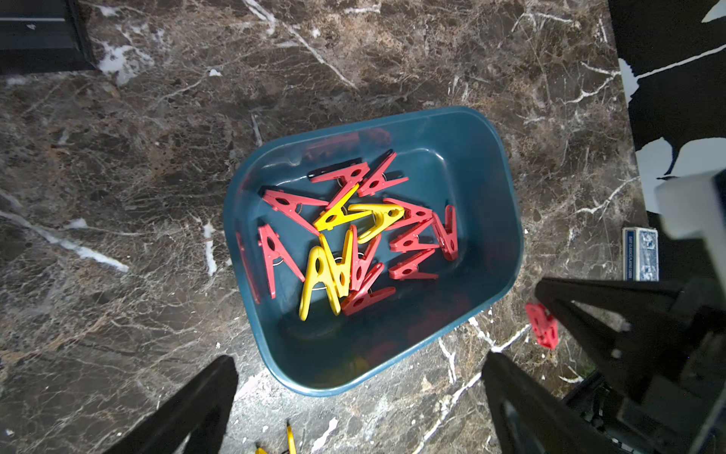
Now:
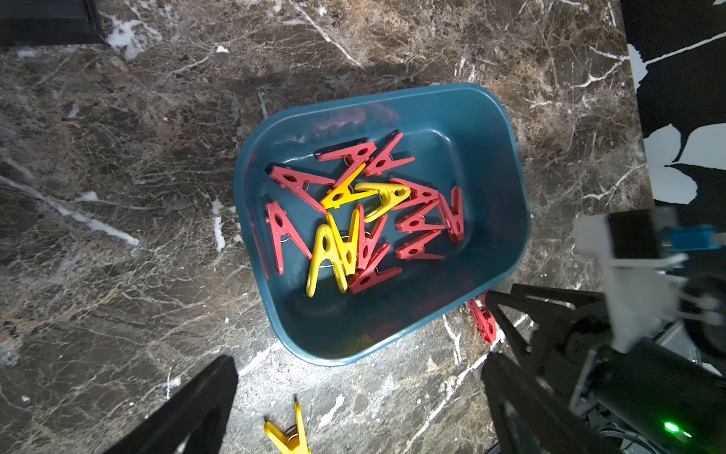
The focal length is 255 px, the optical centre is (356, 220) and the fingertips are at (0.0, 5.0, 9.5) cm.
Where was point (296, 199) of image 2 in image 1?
[289, 221]
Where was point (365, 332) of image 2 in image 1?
[358, 355]
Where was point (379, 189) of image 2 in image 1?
[372, 209]
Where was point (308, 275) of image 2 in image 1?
[301, 298]
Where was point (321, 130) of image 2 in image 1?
[315, 152]
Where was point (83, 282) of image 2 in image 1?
[71, 311]
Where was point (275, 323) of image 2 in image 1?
[264, 352]
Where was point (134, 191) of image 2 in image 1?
[124, 217]
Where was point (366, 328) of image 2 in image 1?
[360, 350]
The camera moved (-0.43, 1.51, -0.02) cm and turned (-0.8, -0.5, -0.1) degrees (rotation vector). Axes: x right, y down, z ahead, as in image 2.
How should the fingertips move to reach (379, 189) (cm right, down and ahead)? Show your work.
Same point in image 1: (372, 209)
Lens distortion: small
Corrected for the turn = (372, 209) rotated by (0.8, 0.5, 0.1) degrees = (374, 205)
Disparity in y = 205 - 189 = 16 px
Pixels from centre = 205 - 220 = -15 px
Depth = (focal length * move down - pixels from centre * move ahead) / disparity = (255 * 1.51 - (-15) * (-0.02)) / 16 = (385.05 - 0.3) / 16 = 384.75 / 16 = 24.0 cm
Right of the camera = (x - centre x) * depth / focal length = (379 - 356) * 24.0 / 255 = 2.2 cm
Down from the camera = (y - centre y) * depth / focal length = (189 - 220) * 24.0 / 255 = -2.9 cm
From the fingertips = (right, down, depth) - fingertips = (2.2, -2.9, 24.0) - (0.0, 5.0, 9.5) = (2.2, -7.9, 14.5) cm
Between the fingers? no
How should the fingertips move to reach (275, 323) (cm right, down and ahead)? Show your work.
Same point in image 1: (264, 352)
Lens distortion: small
Corrected for the turn = (264, 352) rotated by (0.8, 0.5, 0.1) degrees = (267, 347)
Disparity in y = 347 - 323 = 24 px
Pixels from centre = 347 - 220 = 127 px
Depth = (focal length * move down - pixels from centre * move ahead) / disparity = (255 * 1.51 - 127 * (-0.02)) / 24 = (385.05 - (-2.54)) / 24 = 387.59 / 24 = 16.1 cm
Right of the camera ≈ -5.1 cm
Down from the camera ≈ 6.1 cm
From the fingertips = (right, down, depth) - fingertips = (-5.1, 6.1, 16.1) - (0.0, 5.0, 9.5) = (-5.1, 1.1, 6.6) cm
Between the fingers? no
